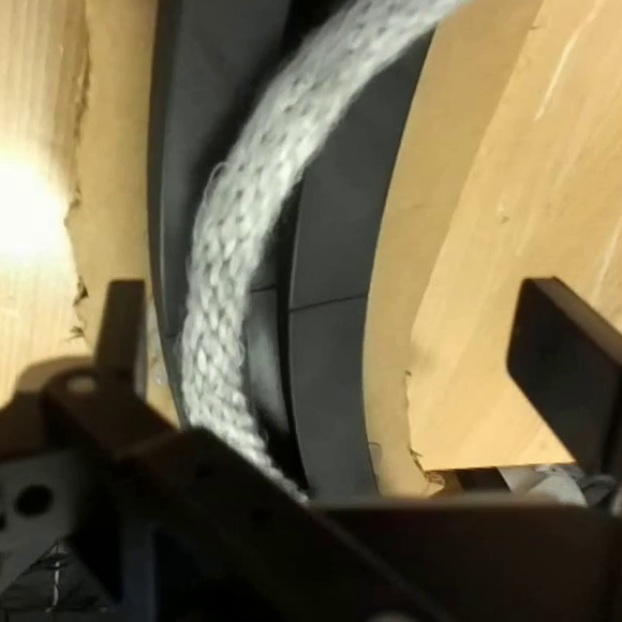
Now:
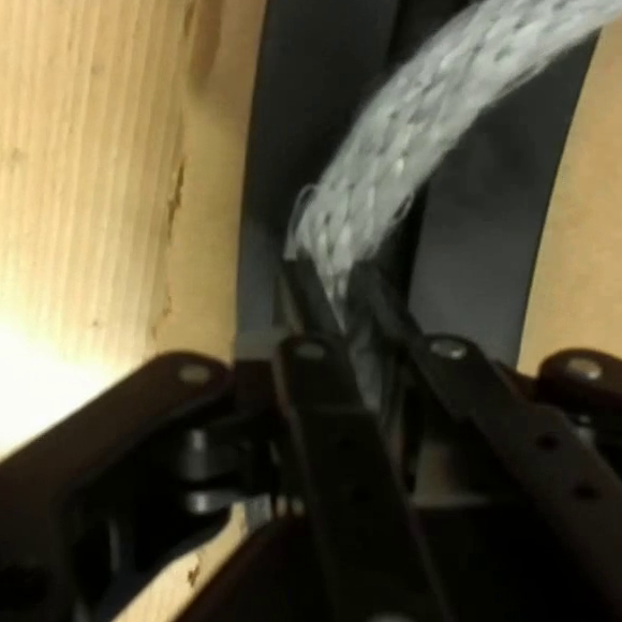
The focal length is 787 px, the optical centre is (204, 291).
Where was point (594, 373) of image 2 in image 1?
on the gripper
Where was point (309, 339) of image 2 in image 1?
on the gripper
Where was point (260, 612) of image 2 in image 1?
on the gripper
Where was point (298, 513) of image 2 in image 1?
on the gripper
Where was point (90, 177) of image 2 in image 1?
out of view
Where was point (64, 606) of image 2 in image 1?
on the gripper
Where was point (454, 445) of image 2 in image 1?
on the gripper
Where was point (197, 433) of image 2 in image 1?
on the gripper
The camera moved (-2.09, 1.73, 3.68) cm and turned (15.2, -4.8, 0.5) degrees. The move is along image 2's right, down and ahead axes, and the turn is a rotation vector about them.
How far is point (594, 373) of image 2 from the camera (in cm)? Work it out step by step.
Same point in image 1: it moves with the camera, so can't triangulate
Depth ~ 11.9 cm
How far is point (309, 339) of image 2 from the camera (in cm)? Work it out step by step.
Same point in image 1: it moves with the camera, so can't triangulate
Depth ~ 12.9 cm
